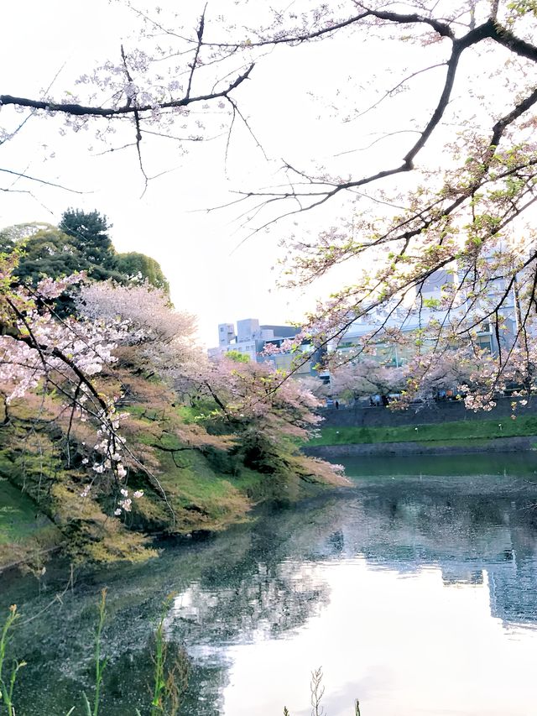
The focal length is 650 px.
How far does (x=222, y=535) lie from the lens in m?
12.4

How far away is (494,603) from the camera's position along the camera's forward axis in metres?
7.35

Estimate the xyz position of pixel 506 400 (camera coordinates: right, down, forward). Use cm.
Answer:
(1024, 184, 2814)

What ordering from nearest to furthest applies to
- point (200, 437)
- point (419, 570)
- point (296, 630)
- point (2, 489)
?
point (296, 630)
point (419, 570)
point (2, 489)
point (200, 437)

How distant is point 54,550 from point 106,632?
3.42 metres

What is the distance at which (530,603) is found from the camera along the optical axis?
23.5 ft

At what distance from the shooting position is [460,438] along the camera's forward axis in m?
27.4

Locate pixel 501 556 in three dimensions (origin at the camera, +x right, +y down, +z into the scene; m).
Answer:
(3.28, 2.79, 9.20)

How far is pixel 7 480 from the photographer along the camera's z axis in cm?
1094

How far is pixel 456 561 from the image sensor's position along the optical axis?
9125 millimetres

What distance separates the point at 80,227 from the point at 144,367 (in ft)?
29.3

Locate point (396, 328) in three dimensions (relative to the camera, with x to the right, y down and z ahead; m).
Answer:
(0.79, -0.18, 4.04)

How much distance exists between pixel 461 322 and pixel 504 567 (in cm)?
585

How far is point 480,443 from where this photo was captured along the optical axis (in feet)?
85.8

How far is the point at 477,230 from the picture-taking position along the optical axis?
2.96 metres

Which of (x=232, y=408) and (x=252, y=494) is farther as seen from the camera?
(x=252, y=494)

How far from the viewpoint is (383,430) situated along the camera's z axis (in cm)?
3053

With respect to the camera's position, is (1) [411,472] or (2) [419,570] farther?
(1) [411,472]

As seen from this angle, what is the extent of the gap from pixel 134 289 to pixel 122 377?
4985 millimetres

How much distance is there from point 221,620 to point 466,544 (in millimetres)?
4552

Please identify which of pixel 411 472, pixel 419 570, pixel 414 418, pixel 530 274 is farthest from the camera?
pixel 414 418

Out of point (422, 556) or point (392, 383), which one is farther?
point (392, 383)

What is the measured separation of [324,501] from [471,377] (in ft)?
35.0
